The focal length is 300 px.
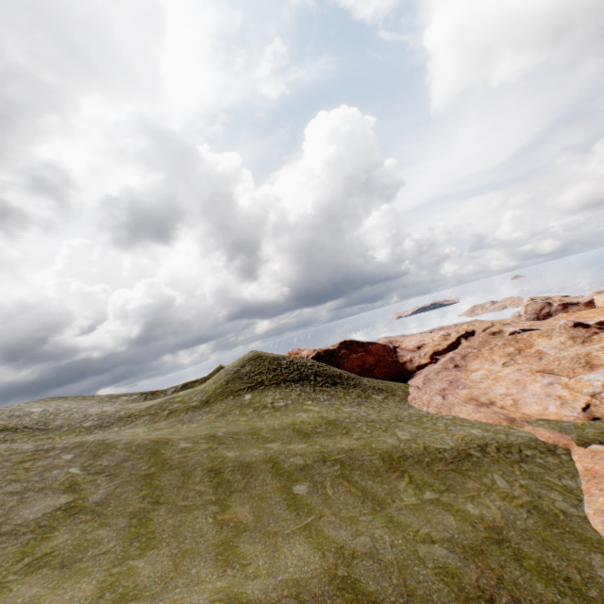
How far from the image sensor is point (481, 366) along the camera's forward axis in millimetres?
42188

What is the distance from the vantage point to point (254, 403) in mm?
32906

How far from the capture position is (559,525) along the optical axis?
12.0 m

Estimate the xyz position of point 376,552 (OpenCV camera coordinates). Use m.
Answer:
(2.47, 8.36, 10.07)

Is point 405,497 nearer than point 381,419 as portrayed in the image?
Yes

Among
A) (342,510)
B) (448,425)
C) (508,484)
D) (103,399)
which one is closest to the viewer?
(342,510)

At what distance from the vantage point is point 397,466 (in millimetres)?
16750

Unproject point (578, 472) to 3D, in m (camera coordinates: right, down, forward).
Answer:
(14.75, 9.07, 16.08)

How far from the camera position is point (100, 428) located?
3231cm

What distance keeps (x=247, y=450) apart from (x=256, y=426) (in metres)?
6.21

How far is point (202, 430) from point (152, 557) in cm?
1538

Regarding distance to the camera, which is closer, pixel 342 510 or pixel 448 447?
pixel 342 510

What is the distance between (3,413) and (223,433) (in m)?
33.7

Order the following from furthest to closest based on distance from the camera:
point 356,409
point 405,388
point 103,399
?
point 103,399, point 405,388, point 356,409

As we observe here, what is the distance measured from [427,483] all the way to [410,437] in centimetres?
572

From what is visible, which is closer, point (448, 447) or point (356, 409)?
point (448, 447)

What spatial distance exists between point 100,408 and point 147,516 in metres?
35.3

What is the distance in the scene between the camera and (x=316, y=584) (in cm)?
841

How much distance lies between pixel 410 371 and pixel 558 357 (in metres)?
22.9

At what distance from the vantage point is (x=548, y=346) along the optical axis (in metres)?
43.3

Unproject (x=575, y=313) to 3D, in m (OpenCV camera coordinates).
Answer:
(57.02, 2.46, 63.03)

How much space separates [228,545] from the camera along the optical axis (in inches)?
419

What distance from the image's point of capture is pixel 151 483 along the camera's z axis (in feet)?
48.8
